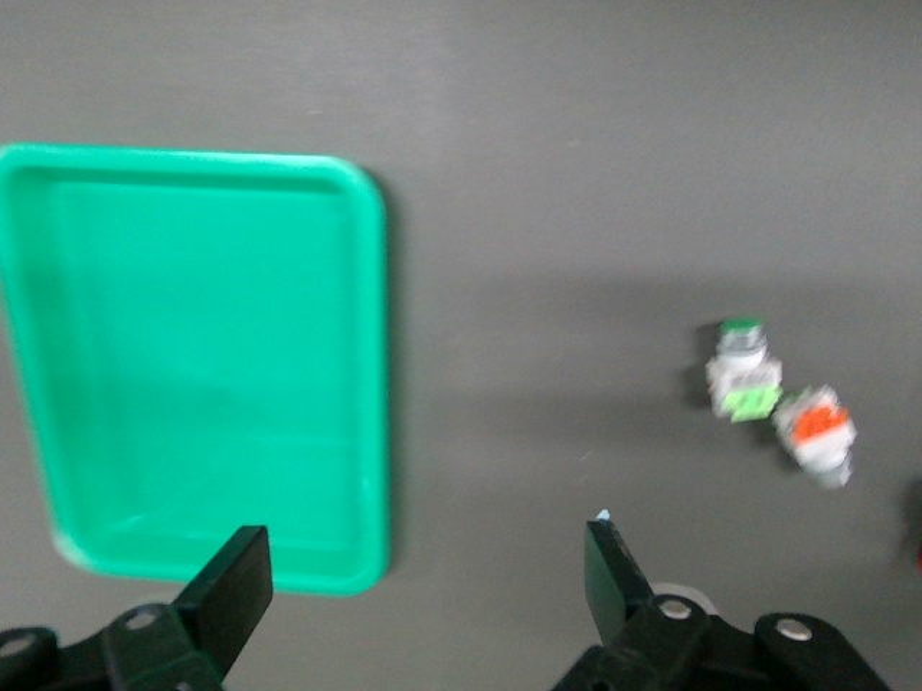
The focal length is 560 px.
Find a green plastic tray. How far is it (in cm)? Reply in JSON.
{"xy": [193, 291], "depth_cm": 40.2}
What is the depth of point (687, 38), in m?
0.332
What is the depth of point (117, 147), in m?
0.375
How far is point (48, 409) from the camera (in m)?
0.410
